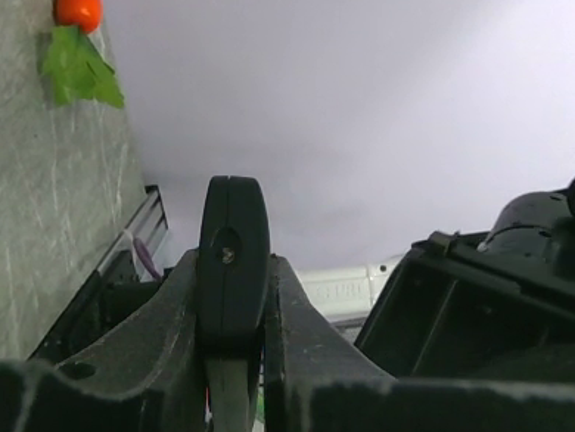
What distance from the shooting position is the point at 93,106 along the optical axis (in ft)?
2.119

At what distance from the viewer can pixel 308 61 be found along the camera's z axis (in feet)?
2.540

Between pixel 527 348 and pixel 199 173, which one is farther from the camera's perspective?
pixel 199 173

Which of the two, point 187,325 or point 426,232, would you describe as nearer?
point 187,325

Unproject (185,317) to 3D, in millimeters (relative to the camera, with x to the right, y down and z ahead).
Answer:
(-18, 17, 99)

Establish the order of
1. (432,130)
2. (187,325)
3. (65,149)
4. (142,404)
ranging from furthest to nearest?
(432,130) → (65,149) → (187,325) → (142,404)

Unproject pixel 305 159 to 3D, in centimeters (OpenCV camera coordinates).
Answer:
(2.6, -8.1, 82.8)

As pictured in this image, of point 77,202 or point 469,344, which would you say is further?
point 77,202

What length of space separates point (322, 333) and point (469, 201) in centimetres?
80.7

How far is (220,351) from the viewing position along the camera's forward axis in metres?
0.103

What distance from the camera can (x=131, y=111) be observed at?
2.617 feet

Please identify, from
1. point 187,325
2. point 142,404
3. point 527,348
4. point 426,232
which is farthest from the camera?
point 426,232

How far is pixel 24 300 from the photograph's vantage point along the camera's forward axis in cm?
45.0

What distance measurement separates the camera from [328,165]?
0.831 metres

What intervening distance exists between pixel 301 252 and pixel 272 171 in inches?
5.38

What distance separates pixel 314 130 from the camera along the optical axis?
811mm

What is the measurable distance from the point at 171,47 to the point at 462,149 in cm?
42.9

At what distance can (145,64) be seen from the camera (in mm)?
774

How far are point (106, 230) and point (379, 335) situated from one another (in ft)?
1.561

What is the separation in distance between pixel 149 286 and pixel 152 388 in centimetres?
55.9

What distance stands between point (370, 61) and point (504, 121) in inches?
8.20

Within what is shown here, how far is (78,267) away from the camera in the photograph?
56.0 centimetres

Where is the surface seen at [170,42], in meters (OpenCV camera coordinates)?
(-0.158, -0.234, 0.764)
